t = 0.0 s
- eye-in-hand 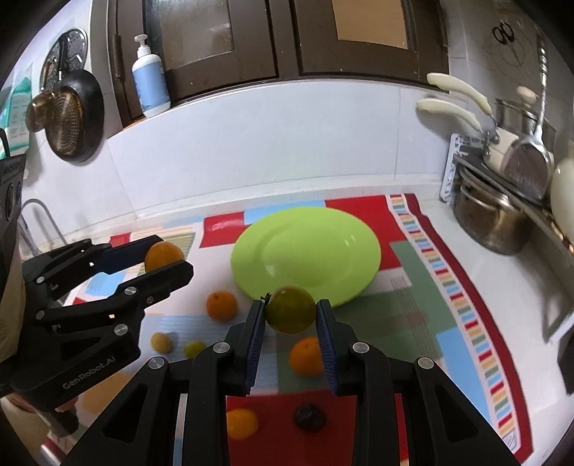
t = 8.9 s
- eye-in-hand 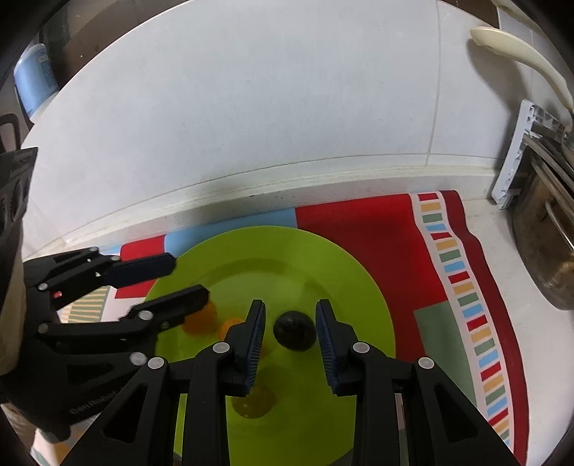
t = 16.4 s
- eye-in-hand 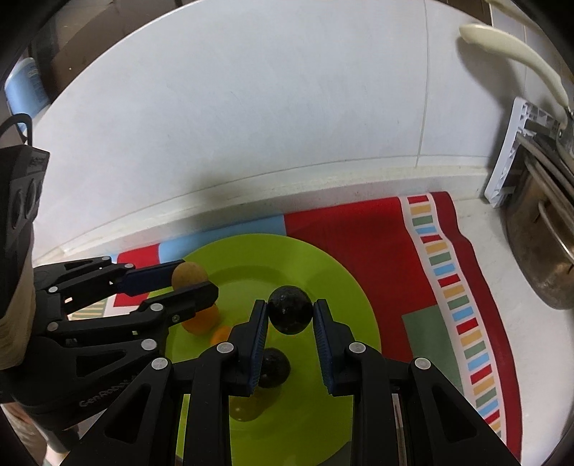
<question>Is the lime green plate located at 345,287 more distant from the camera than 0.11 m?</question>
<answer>Yes.</answer>
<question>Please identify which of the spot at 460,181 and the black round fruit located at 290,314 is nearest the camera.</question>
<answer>The black round fruit located at 290,314 is closest.</answer>
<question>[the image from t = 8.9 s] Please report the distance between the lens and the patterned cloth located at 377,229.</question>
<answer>About 0.204 m from the camera.</answer>
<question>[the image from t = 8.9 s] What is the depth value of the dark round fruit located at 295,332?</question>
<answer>Its depth is about 0.107 m.</answer>
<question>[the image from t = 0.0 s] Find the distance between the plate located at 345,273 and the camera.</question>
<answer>Close to 0.289 m.</answer>
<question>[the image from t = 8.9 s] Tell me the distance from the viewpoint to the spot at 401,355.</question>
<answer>About 0.138 m.</answer>
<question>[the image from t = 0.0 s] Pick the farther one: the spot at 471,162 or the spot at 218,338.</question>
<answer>The spot at 471,162, it's more distant.</answer>
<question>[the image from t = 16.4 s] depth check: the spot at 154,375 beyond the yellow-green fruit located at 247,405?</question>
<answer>No.</answer>
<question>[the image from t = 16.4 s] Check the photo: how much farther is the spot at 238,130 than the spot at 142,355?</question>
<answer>0.105 m behind.</answer>
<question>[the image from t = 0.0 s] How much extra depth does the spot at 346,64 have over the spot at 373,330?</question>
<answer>About 0.080 m further away.</answer>
